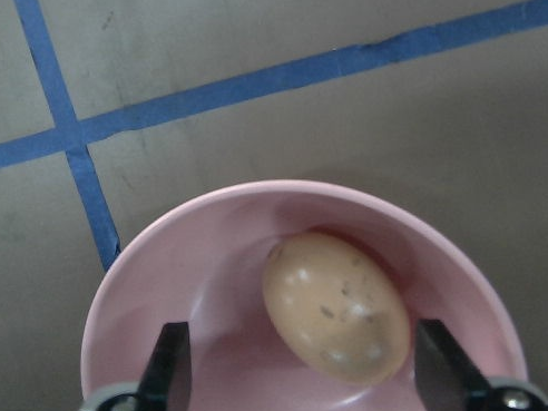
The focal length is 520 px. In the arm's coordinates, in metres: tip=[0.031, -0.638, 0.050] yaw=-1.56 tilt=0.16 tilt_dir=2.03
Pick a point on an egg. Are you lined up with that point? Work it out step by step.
Egg: at (335, 307)
Where the gripper would land: (302, 326)
Offset right in the image: about 0.011 m
Offset up in the image: about 0.008 m
Image right, in the arm's axes = (cos(yaw), sin(yaw)) = (cos(-1.56), sin(-1.56)) = (0.011, -1.000)
Image up, in the arm's axes = (-sin(yaw), cos(yaw)) = (1.000, 0.011)
Move = offset right * image right + offset up * image up = 0.011 * (0.011, -1.000) + 0.008 * (1.000, 0.011) = (0.008, -0.011) m
New position = tip + move = (0.031, -0.638) + (0.008, -0.011) = (0.039, -0.649) m
Length of the move = sqrt(0.008^2 + (-0.011)^2) = 0.014 m
Lined up (within 0.02 m)? 0.014 < 0.02, so yes
